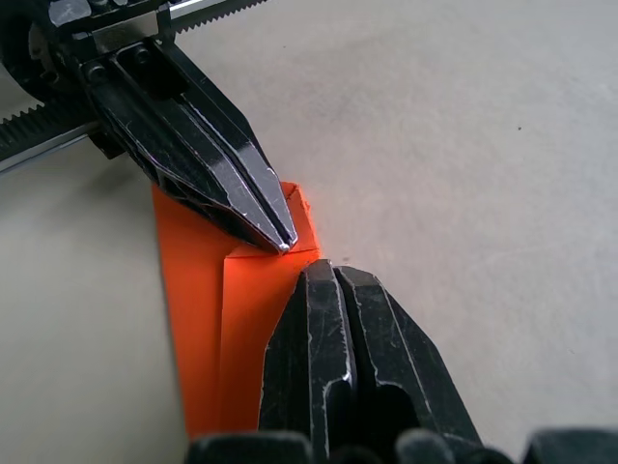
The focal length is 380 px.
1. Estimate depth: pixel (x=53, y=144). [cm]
It's about 11.5 centimeters away.
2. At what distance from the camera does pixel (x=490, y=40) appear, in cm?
Roughly 16.3 centimeters from the viewpoint.
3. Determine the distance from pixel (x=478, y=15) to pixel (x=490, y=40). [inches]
Just about 0.7 inches.
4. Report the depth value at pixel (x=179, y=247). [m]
0.117 meters.
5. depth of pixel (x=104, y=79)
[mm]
That's 104 millimeters.
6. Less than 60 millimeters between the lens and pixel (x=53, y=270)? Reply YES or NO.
NO
